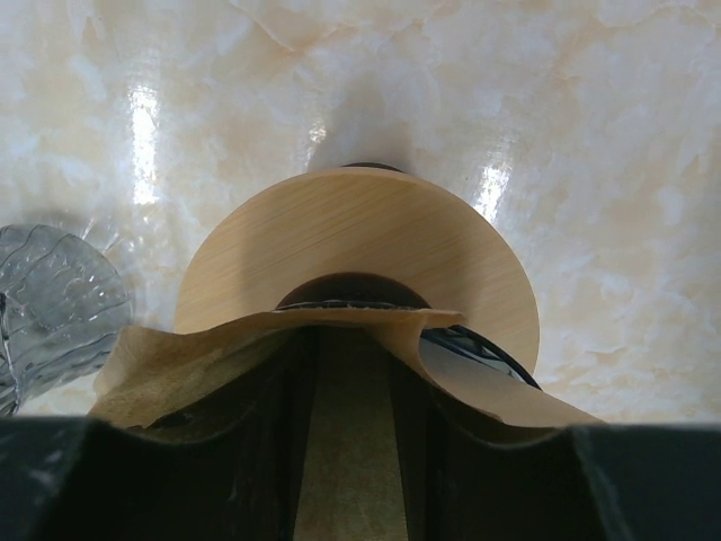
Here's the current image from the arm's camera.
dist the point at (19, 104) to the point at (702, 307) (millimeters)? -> Approx. 446 mm
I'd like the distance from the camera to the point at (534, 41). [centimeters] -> Approx. 23.3 cm
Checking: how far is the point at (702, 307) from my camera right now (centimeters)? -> Approx. 28.9 cm
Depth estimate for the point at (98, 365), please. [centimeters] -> Approx. 29.5 cm
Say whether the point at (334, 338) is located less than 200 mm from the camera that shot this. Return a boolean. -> True
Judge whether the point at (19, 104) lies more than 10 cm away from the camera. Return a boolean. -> True
